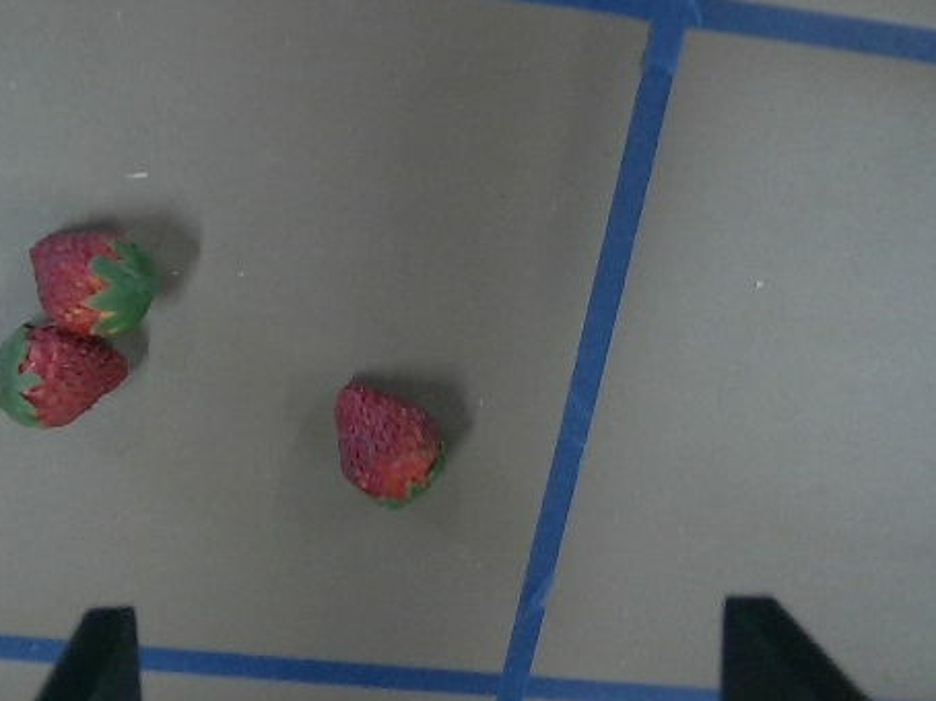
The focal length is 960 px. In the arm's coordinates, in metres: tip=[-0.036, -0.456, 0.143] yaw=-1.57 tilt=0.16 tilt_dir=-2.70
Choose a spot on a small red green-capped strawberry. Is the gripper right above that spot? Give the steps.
Small red green-capped strawberry: pixel (52, 370)
Going straight down, the gripper lands at: (362, 348)
Error right in the picture ≈ -0.089 m
Error up in the picture ≈ 0.006 m, after correcting for the viewing angle (in raw pixels, the point is below the landing spot)
Picture right, in the arm's axes = (cos(yaw), sin(yaw)) = (cos(-1.57), sin(-1.57)) = (0.001, -1.000)
Picture up, in the arm's axes = (-sin(yaw), cos(yaw)) = (1.000, 0.001)
Move = error right × picture right + error up × picture up = -0.089 × (0.001, -1.000) + 0.006 × (1.000, 0.001) = (0.006, 0.089) m
New position = tip + move = (-0.036, -0.456) + (0.006, 0.089) = (-0.030, -0.367) m
Distance to move = √(0.006² + 0.089²) = 0.089 m
Lined up (within 0.02 m)? 0.089 ≥ 0.02, so no
